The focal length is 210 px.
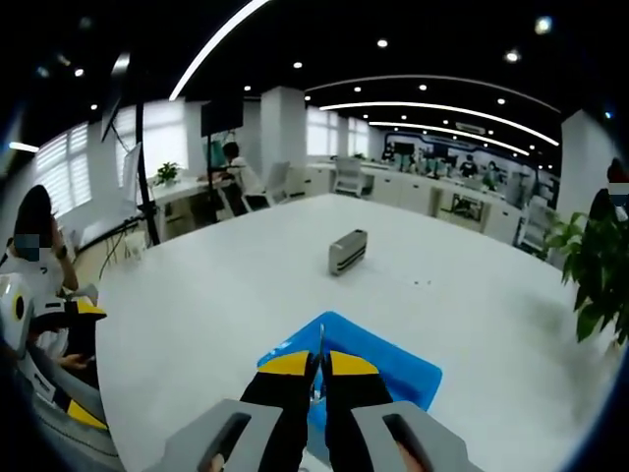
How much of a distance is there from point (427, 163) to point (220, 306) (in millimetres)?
5700

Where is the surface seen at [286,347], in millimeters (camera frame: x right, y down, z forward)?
(-34, 106, 213)

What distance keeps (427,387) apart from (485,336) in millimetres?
187

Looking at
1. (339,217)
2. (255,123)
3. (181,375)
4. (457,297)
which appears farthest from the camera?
(255,123)

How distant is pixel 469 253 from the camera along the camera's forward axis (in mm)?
529

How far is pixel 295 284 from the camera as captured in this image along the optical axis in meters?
0.399

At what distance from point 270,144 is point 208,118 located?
103.42 inches

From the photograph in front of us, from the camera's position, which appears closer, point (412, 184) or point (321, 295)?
point (321, 295)

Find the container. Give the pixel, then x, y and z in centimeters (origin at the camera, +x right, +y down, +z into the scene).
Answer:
[394, 373], at (9.4, 14.6, 20.9)

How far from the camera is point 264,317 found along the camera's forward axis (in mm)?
318

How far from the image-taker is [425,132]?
476.9 cm

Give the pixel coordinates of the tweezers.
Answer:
[320, 342]

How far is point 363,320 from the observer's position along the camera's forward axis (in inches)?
12.47

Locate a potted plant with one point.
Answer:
[596,265]

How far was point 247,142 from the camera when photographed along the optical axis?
4.196 m

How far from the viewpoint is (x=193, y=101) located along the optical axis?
294.6 centimetres

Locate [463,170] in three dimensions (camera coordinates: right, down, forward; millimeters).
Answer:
(3610, -2012, 3907)

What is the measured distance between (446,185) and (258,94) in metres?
4.289

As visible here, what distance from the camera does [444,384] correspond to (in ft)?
0.636

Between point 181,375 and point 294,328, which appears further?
point 294,328
